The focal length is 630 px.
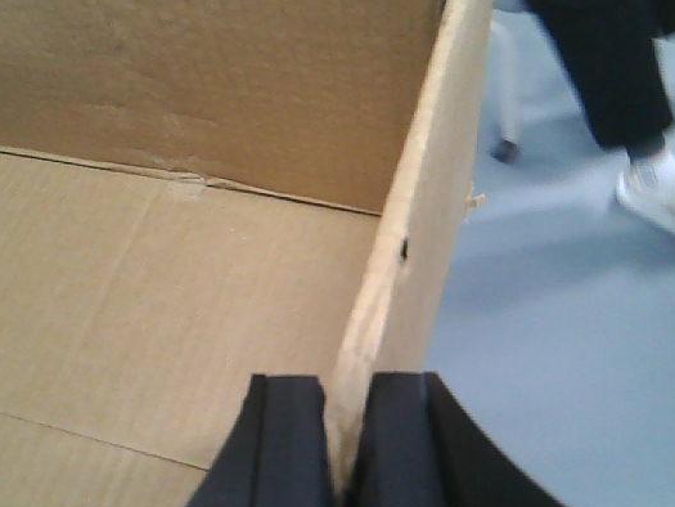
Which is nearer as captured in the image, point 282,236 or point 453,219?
point 453,219

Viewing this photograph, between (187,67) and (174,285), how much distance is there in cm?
10.6

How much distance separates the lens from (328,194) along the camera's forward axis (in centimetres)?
33.5

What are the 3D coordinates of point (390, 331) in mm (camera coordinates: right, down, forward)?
(10, 15, 120)

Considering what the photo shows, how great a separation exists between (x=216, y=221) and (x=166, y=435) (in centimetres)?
11.1

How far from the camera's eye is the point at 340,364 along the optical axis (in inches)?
4.22

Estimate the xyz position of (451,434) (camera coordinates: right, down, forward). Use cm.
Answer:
(1.6, 2.5, 9.0)

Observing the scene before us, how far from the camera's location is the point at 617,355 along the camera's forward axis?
40.20 inches

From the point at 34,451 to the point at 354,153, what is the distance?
20.5cm

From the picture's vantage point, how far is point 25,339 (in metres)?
0.329

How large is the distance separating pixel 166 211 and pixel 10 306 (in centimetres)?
9.5

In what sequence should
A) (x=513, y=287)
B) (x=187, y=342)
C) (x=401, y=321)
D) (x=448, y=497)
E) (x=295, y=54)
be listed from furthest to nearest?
(x=513, y=287) > (x=187, y=342) > (x=295, y=54) > (x=401, y=321) > (x=448, y=497)

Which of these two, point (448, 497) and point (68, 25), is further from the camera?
point (68, 25)

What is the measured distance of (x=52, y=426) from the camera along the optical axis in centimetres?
30.7

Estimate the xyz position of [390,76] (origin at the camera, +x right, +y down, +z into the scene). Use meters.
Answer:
(0.022, -0.074, 0.264)

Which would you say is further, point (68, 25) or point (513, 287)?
point (513, 287)

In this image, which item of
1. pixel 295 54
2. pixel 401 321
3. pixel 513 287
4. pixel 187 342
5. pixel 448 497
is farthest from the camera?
pixel 513 287

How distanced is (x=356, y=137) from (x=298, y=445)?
0.734ft

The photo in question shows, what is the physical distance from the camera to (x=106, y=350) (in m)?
0.307

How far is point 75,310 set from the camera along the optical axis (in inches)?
12.78

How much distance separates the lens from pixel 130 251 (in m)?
0.343

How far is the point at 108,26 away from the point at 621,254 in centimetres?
98.8

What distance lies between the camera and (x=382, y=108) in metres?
0.282
